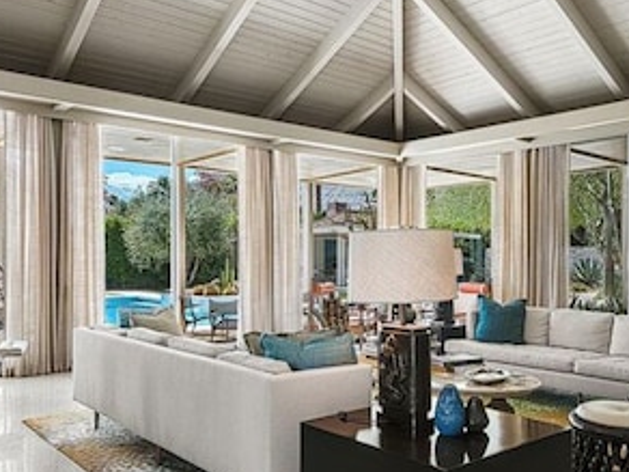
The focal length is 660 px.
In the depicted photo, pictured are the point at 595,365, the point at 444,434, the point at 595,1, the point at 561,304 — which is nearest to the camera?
the point at 444,434

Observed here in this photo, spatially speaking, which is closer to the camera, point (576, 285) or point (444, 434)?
point (444, 434)

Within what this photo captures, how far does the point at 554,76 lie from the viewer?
25.0 feet

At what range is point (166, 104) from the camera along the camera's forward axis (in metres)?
7.55

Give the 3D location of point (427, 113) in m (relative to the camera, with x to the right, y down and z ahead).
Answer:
(1.62, -1.72, 9.21)

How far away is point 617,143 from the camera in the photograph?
303 inches

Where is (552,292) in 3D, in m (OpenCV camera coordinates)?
(3.10, 0.73, 8.18)

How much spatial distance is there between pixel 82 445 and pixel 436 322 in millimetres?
4452

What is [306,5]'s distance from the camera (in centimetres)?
714

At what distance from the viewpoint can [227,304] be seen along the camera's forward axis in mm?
8846

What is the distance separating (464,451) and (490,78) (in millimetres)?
6577

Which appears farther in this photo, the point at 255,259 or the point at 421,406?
the point at 255,259

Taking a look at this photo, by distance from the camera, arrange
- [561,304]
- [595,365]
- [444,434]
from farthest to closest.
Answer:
[561,304] → [595,365] → [444,434]

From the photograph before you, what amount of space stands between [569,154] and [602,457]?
5859mm

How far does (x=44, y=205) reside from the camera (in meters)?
7.10

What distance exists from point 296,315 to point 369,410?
6.05m

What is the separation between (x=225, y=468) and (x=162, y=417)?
746 millimetres

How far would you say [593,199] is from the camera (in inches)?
316

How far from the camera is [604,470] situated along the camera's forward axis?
307 cm

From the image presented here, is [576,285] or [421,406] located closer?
[421,406]

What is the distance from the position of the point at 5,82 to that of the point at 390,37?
4180mm

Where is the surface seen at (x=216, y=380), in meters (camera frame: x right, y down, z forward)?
(-0.47, 0.71, 3.26)

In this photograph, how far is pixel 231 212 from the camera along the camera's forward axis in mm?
9076
